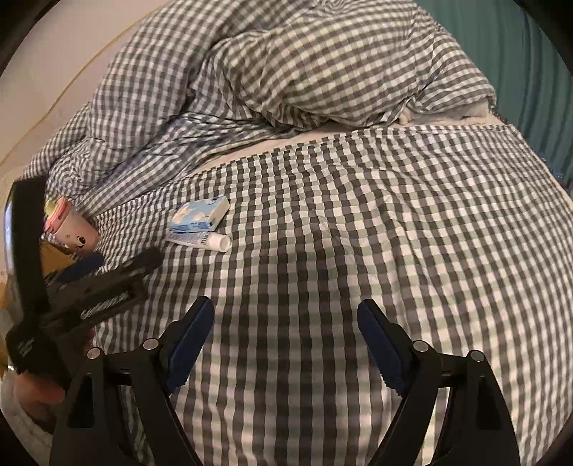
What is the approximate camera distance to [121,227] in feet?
1.153

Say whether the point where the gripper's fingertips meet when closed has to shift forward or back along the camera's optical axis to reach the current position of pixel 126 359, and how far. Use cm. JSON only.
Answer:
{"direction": "back", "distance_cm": 6.9}

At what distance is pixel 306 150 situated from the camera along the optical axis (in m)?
0.296

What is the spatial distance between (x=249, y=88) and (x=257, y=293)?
0.274 m

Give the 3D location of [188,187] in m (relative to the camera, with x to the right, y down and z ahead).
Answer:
(-0.161, -0.086, 0.331)

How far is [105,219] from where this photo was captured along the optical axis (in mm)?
390

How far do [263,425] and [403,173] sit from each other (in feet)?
0.974

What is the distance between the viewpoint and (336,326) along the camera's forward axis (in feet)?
0.553

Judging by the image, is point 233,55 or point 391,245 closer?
point 391,245

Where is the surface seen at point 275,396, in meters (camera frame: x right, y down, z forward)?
(-0.009, 0.126, 0.145)

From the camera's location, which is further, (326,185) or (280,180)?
(280,180)

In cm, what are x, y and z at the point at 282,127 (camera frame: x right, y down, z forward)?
(-0.9, -20.0, 35.6)

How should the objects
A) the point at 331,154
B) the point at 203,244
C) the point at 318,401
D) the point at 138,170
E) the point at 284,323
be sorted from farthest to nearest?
the point at 138,170, the point at 331,154, the point at 203,244, the point at 284,323, the point at 318,401

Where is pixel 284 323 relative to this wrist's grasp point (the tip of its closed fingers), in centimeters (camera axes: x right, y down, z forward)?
(-0.3, 3.6, 5.2)

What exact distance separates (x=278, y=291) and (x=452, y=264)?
168 mm

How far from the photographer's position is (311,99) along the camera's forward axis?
249 mm

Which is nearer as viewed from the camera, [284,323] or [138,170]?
[284,323]

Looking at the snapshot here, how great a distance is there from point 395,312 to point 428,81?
13.75 inches

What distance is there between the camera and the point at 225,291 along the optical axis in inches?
8.45

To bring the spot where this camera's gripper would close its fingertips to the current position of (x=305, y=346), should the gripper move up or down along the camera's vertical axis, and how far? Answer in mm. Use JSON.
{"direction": "down", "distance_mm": 51}

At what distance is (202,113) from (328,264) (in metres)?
0.323

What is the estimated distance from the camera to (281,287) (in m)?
0.200

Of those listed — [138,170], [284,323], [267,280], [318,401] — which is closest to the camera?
[318,401]

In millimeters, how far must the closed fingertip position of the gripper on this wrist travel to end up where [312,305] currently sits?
61

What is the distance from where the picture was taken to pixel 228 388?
0.514 ft

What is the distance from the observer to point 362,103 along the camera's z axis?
244 mm

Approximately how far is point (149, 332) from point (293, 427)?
0.612ft
